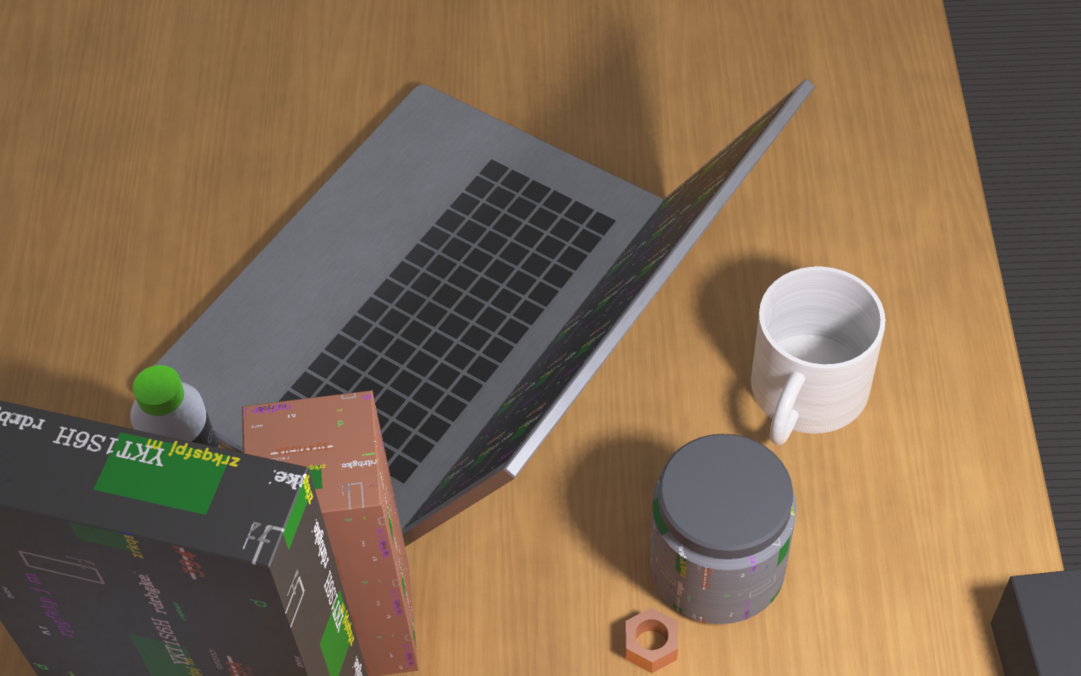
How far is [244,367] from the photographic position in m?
1.187

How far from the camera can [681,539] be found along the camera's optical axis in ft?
3.311

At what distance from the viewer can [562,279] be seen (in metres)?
1.221

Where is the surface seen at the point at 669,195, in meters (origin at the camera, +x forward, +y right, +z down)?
(1.249, 0.094, -0.104)

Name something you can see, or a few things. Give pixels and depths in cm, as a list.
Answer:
- mug (817,334): 119.5 cm
- jar (721,528): 100.4 cm

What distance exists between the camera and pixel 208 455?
82.0 cm

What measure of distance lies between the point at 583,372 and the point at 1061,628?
0.321 m

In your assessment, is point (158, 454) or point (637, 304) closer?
point (158, 454)

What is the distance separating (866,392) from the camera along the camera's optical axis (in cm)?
114.4

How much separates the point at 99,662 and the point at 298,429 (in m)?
0.180

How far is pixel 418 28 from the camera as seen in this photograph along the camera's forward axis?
1.387 m

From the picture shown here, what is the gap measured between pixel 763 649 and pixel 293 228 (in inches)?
18.28

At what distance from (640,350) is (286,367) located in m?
0.248

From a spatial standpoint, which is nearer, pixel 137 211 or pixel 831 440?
pixel 831 440

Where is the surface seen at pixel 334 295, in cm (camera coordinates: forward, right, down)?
(122.0, -14.8, -3.1)

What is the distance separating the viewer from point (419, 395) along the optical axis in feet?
3.833

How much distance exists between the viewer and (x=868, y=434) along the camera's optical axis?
1.154 metres

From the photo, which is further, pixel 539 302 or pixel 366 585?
pixel 539 302
